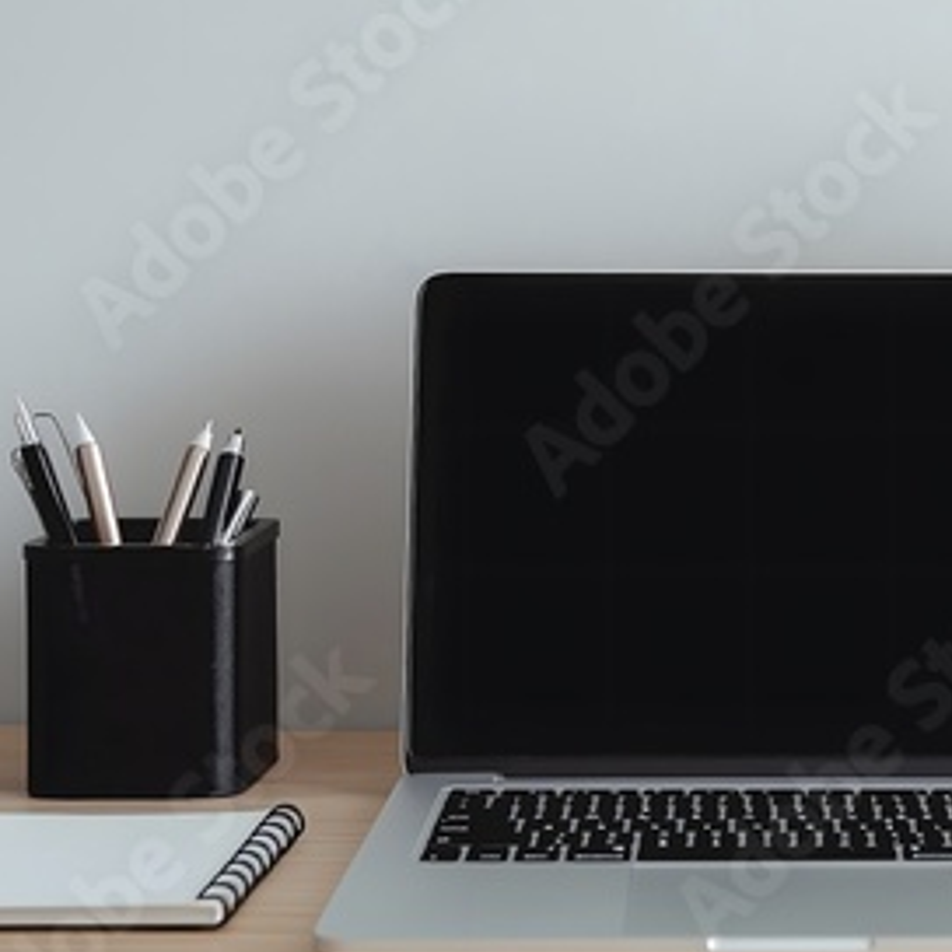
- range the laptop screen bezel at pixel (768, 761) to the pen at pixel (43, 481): 1.0 feet
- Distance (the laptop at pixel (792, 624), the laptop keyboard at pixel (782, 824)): 0.4 feet
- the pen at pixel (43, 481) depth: 4.3 feet
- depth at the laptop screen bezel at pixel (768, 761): 4.3 feet
